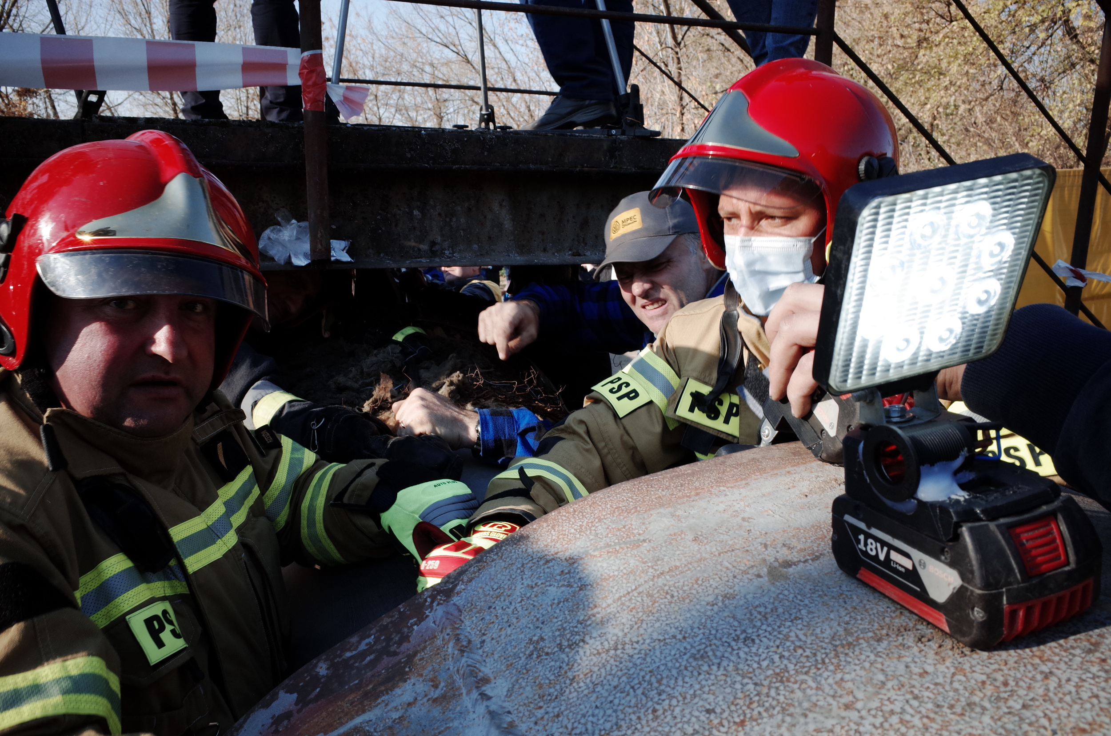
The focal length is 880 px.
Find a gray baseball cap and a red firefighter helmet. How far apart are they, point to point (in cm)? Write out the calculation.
Gray baseball cap: at (643, 229), depth ≈ 157.6 cm
Red firefighter helmet: at (781, 143), depth ≈ 99.5 cm
Difference across the image ≈ 9.8 cm
Depth difference = 157.6 - 99.5 = 58.1 cm
Distance = √(difference across the image² + depth difference²) = √(9.8² + 58.1²) = 58.9 cm
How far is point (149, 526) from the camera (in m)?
0.836
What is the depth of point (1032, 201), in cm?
55.6
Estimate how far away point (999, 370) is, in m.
0.705
